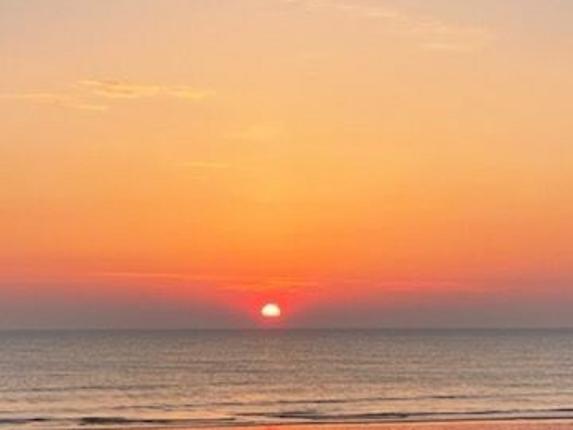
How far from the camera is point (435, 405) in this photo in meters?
75.4

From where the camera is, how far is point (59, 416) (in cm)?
6542

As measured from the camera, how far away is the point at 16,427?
188ft

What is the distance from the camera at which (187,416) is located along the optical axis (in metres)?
67.4

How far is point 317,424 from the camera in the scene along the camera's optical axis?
60.3m

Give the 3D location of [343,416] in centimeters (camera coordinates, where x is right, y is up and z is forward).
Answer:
(279, -1003, 6667)

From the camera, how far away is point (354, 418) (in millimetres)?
65059

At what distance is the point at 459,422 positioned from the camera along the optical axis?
60.1 metres

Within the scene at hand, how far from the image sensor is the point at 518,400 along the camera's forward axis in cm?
7992

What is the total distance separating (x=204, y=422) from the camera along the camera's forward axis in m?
62.1
